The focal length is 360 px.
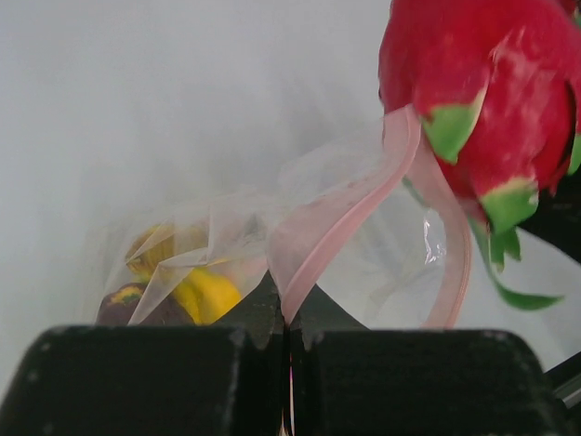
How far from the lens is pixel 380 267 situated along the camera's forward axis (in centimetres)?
36.1

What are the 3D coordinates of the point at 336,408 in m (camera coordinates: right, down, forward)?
(0.004, 0.017, 0.032)

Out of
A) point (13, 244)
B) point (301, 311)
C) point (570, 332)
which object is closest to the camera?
point (301, 311)

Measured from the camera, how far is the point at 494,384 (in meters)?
0.03

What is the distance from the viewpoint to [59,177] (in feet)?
1.10

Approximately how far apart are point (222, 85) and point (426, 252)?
0.888ft

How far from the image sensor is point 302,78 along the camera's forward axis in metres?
0.41

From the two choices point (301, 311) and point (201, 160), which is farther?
point (201, 160)

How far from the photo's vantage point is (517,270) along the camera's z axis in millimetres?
395

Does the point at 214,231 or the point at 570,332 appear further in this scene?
the point at 570,332

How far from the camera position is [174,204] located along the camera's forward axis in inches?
13.72

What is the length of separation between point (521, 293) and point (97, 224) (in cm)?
43.1

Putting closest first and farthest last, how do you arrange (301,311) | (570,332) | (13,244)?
1. (301,311)
2. (13,244)
3. (570,332)

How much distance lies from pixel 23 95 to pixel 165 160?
0.475 ft

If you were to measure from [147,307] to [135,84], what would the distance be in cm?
23.1

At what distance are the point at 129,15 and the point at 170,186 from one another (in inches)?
7.73

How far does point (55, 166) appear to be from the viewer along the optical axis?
1.108 ft

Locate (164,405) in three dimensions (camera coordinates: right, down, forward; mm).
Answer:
(-11, 16, 32)

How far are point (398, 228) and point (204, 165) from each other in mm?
203

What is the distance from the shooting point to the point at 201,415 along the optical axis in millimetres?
32

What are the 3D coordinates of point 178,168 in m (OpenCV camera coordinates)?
(-0.109, -0.048, 0.358)

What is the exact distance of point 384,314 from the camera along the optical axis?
35.2cm

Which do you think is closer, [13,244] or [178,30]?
[13,244]
